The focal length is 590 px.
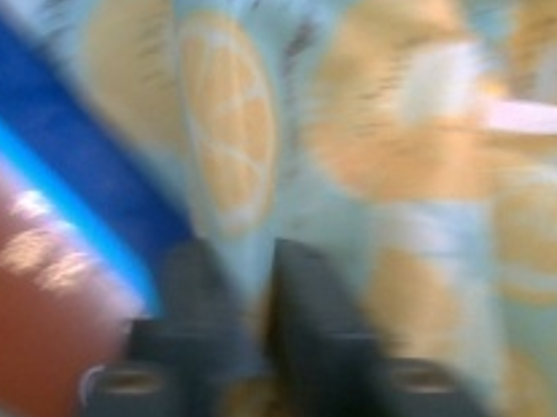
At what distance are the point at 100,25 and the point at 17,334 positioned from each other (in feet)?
0.23

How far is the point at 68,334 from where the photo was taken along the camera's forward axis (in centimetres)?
9.6

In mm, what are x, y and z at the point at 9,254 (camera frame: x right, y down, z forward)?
(-52, 9, 106)

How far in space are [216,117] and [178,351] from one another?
44 mm

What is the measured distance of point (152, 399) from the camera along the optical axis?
0.06 meters

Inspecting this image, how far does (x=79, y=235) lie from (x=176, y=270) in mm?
29

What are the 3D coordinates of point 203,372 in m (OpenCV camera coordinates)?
(-0.010, 0.021, 0.073)

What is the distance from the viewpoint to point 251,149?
0.333ft

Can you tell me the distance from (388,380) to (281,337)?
0.92 inches

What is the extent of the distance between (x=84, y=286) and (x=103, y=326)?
1.4 cm

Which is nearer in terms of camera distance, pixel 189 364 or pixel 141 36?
pixel 189 364

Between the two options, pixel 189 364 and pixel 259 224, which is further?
pixel 259 224

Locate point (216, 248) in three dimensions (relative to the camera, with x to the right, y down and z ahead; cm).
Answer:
(-1.1, 0.7, 9.8)

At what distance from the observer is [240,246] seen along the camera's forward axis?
0.316ft

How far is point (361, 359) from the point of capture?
75mm

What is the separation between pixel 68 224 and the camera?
0.366 feet

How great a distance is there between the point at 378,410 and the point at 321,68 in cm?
8.9

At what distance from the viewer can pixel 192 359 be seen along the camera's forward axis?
0.07 metres

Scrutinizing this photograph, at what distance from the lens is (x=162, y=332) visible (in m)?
0.07

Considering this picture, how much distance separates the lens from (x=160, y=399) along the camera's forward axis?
0.06 m
